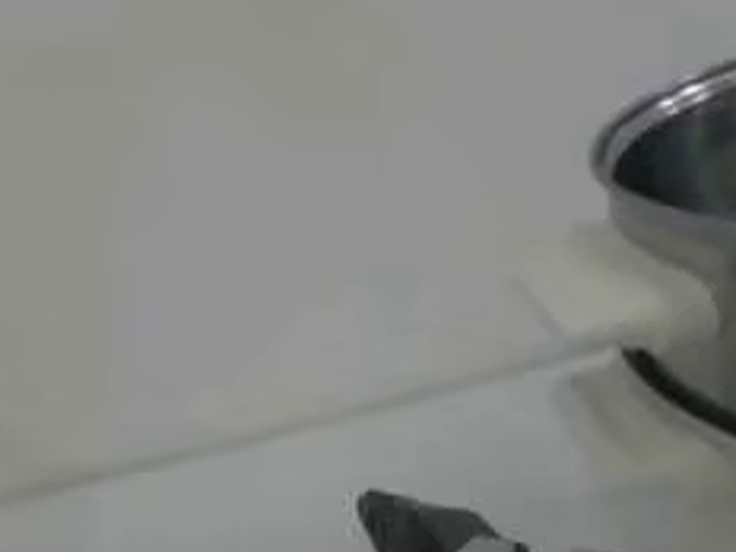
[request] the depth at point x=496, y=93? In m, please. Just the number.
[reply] 0.700
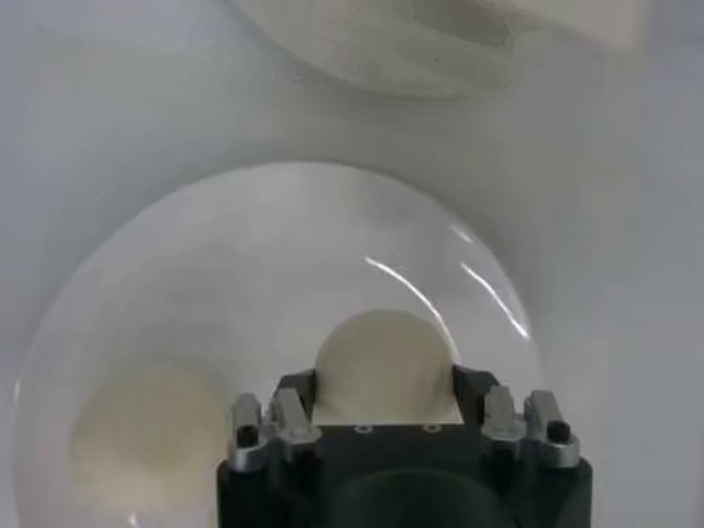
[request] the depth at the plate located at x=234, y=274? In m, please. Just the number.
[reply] 0.279
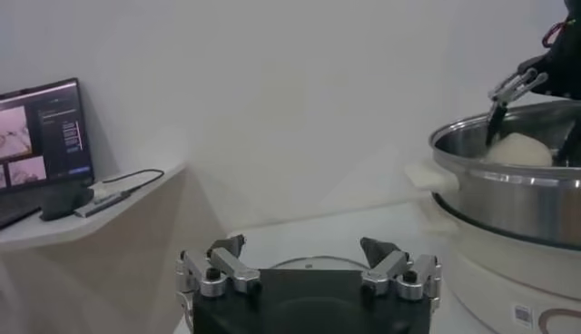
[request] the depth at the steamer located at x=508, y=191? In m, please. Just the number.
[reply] 0.272
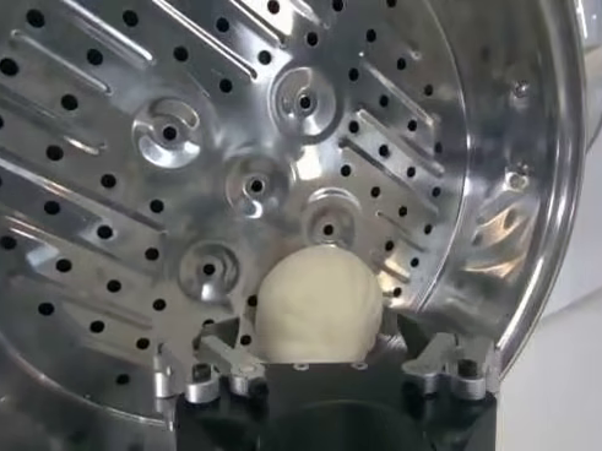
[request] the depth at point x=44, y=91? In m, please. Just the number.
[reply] 0.174
